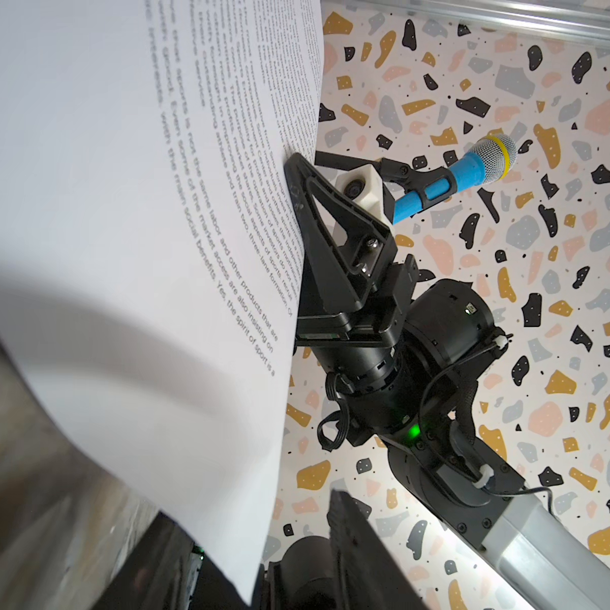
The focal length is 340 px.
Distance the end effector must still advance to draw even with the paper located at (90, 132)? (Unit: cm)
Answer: About 0.6 cm along the axis.
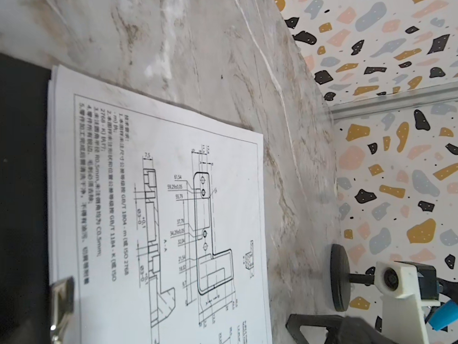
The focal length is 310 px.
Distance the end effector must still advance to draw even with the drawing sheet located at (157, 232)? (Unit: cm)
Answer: About 6.4 cm along the axis.
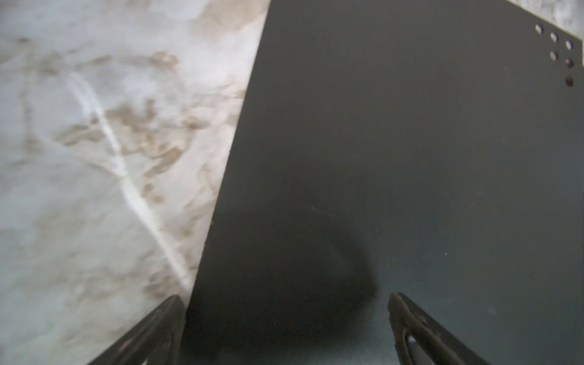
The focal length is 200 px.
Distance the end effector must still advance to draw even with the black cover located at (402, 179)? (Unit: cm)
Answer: About 4.8 cm along the axis.
